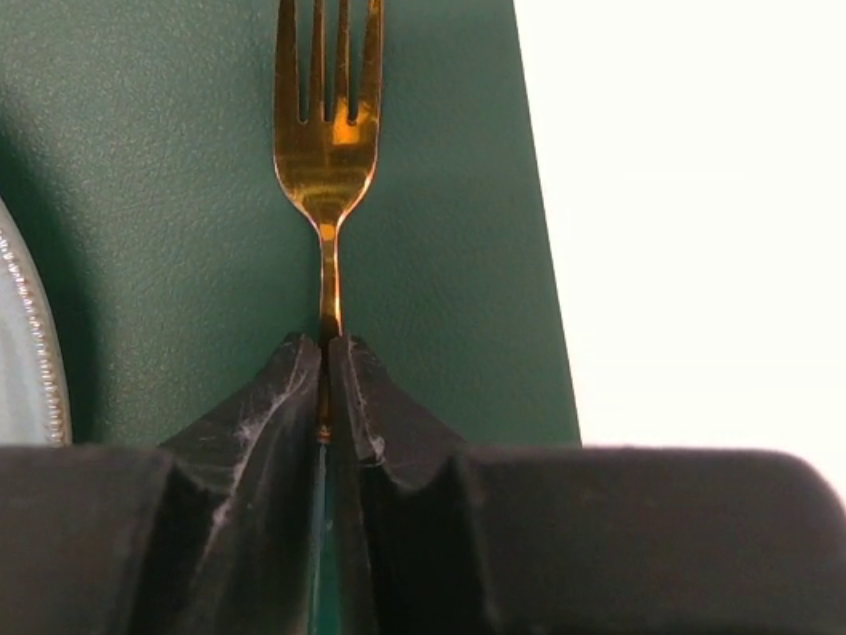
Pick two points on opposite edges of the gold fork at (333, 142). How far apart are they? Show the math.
Actual size ≈ 2.3 cm
Edge pixels: (275, 141), (375, 144)
Apparent size = √((375 − 275)² + (144 − 141)²) = 100 px
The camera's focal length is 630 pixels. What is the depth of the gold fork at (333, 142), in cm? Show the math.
Distance = focal length × actual size ÷ apparent size = 630 × 2.3 ÷ 100 = 14.5 cm
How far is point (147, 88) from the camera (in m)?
0.139
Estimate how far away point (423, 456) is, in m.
0.077
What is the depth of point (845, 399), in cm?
18.9
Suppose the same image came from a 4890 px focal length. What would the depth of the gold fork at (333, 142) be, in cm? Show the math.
Distance = focal length × actual size ÷ apparent size = 4890 × 2.3 ÷ 100 = 112.5 cm
